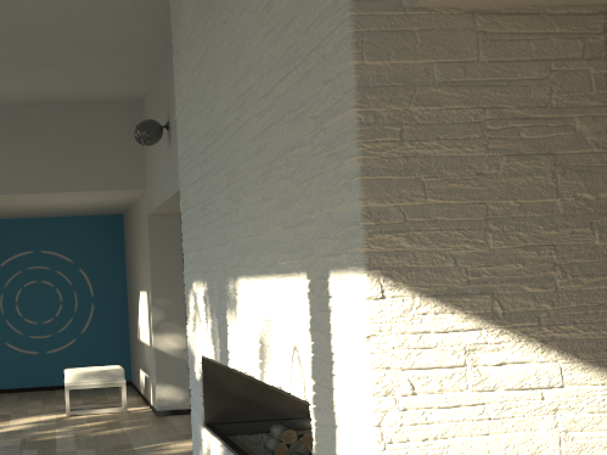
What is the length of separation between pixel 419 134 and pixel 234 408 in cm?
339

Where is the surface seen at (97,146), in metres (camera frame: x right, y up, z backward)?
(-1.97, 0.78, -10.27)

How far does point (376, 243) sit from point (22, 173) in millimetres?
7855

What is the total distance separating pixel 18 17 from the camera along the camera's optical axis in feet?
22.8

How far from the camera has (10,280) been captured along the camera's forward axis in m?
13.3

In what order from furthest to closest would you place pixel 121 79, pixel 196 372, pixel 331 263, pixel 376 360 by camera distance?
pixel 121 79 > pixel 196 372 > pixel 331 263 > pixel 376 360

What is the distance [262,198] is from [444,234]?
129 centimetres

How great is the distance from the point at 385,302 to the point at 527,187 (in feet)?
1.59

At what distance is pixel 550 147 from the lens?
292cm

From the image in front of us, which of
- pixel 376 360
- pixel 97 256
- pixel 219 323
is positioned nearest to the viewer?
pixel 376 360

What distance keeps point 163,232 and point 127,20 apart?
3450 millimetres

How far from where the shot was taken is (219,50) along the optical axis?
4.79 meters

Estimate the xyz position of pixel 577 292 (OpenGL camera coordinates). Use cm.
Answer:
(72, -17, -291)

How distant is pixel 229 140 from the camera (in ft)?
15.2

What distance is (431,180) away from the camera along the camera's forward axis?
9.30 ft

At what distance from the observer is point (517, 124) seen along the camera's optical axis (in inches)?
114

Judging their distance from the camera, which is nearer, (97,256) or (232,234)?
(232,234)

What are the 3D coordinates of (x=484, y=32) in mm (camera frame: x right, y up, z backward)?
(466, 504, -2897)

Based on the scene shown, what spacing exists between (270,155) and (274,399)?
8.11ft

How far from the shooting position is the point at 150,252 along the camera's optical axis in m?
10.3

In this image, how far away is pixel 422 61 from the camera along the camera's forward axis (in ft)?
9.34
